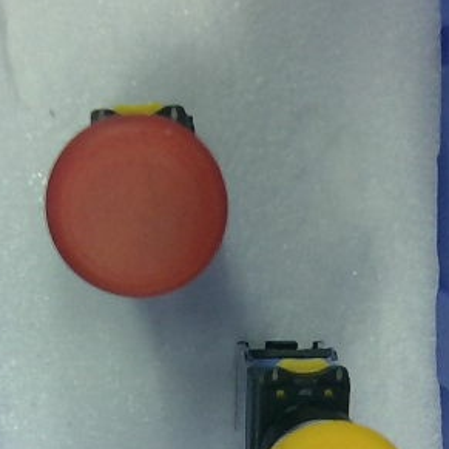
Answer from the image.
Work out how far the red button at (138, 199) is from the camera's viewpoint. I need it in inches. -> around 5.7 inches
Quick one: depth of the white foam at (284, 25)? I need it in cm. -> around 21.5 centimetres
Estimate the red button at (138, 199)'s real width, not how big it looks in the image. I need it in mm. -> around 37 millimetres
